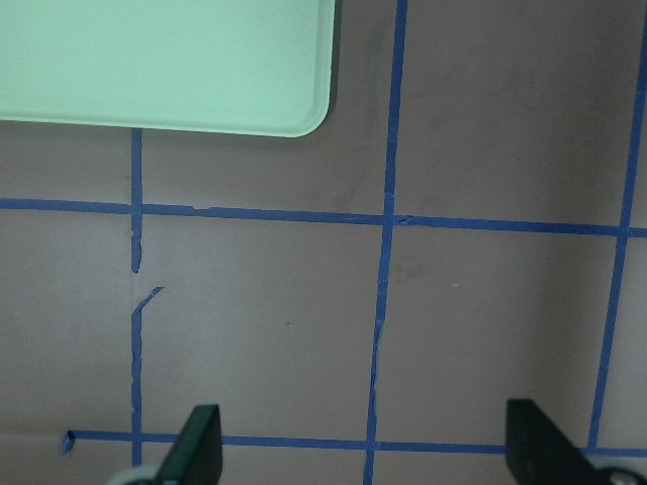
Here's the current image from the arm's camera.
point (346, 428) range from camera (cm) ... 48.3
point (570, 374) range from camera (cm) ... 48.2
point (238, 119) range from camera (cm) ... 44.0
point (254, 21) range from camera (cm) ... 42.8
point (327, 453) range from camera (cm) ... 48.7
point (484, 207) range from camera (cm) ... 45.8
